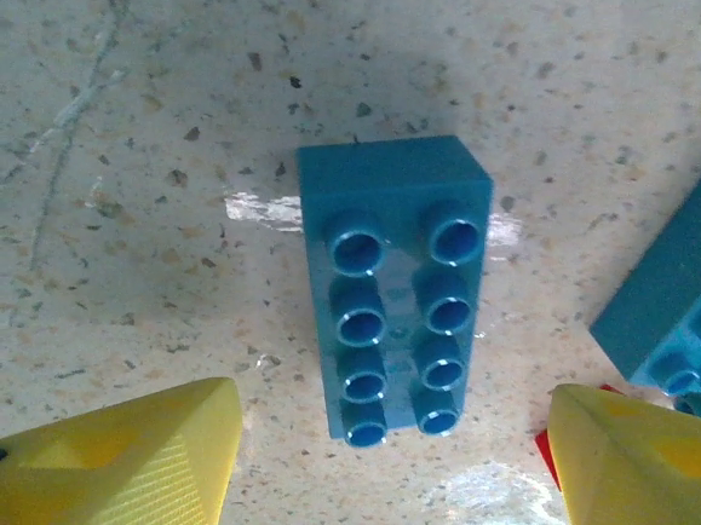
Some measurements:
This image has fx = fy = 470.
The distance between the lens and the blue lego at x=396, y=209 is 75 millimetres.
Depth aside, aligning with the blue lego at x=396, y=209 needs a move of 0 millimetres to the right and 42 millimetres up.
